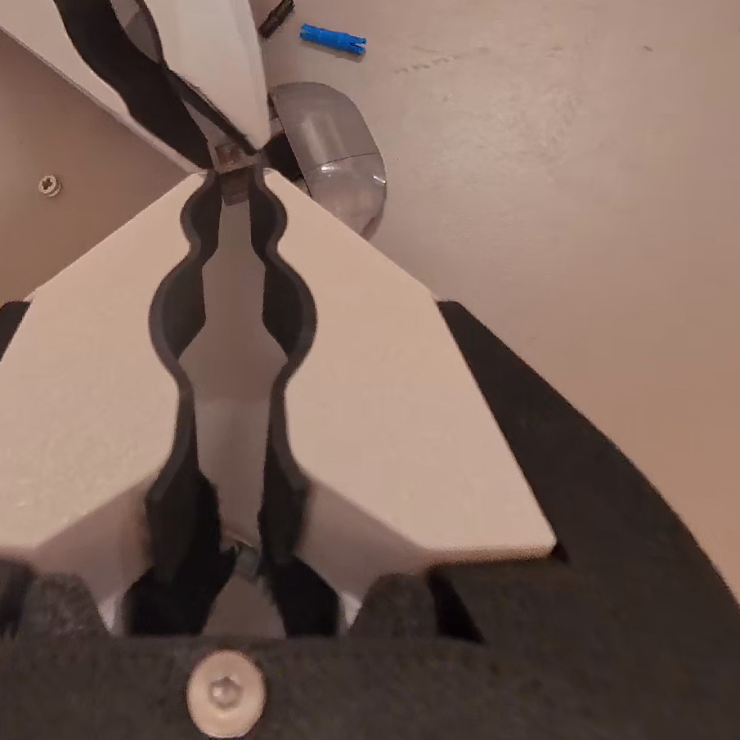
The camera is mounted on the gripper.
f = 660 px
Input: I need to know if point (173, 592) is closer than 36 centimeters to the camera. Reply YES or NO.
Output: YES
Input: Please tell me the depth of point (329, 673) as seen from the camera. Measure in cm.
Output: 5.6 centimeters
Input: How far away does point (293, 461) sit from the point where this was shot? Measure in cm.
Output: 7.5 centimeters
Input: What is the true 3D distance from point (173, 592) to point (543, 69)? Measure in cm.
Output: 18.4 centimeters
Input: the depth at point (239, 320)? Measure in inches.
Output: 7.7 inches
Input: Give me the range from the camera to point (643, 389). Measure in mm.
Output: 181 millimeters
